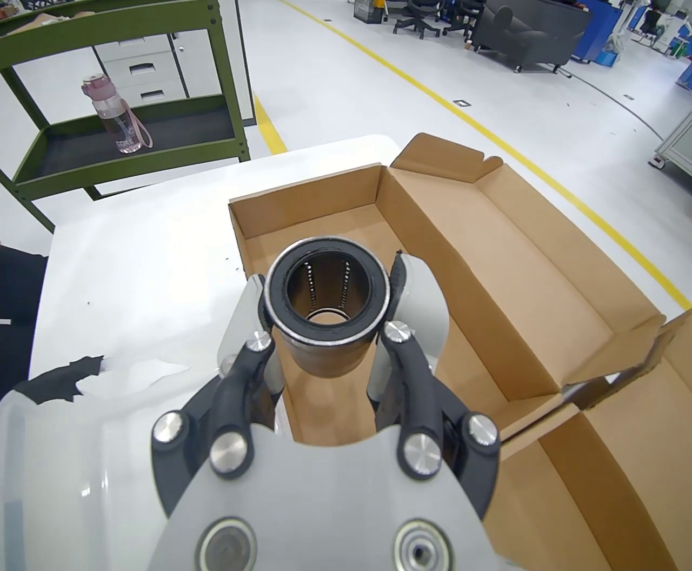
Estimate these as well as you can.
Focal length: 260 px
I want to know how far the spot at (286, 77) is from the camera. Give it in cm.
204.5 cm.
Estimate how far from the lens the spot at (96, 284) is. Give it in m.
0.321 m.
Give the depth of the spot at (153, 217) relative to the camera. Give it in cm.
38.4 cm.
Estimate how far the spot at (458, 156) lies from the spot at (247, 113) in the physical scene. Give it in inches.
67.0 in.
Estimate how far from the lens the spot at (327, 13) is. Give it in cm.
327.6 cm.
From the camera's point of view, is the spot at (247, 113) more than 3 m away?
No.
